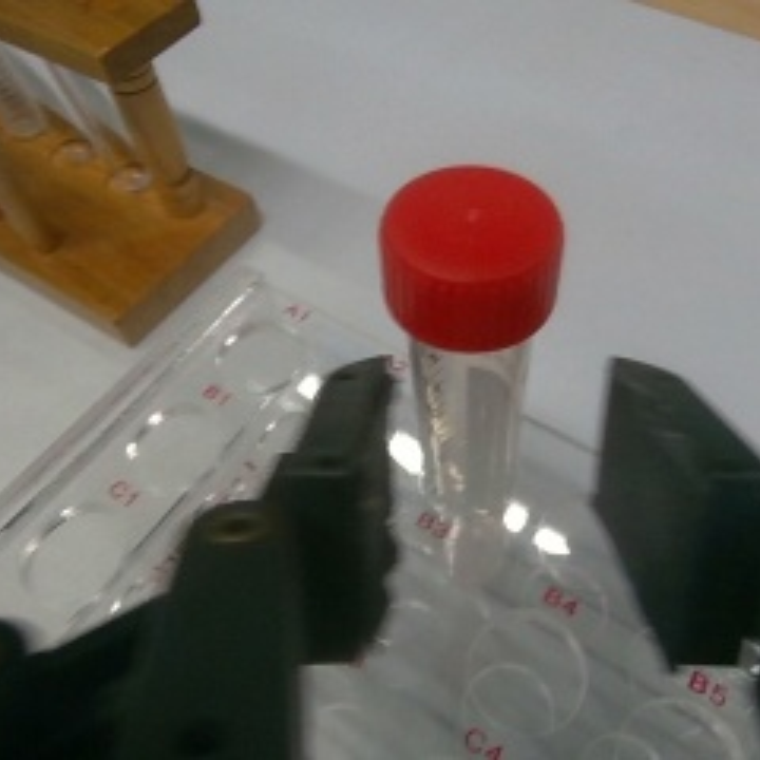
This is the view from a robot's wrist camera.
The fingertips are 0.082 metres off the table.
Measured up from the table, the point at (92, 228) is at 0.016 metres.
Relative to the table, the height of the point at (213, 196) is 0.016 metres.
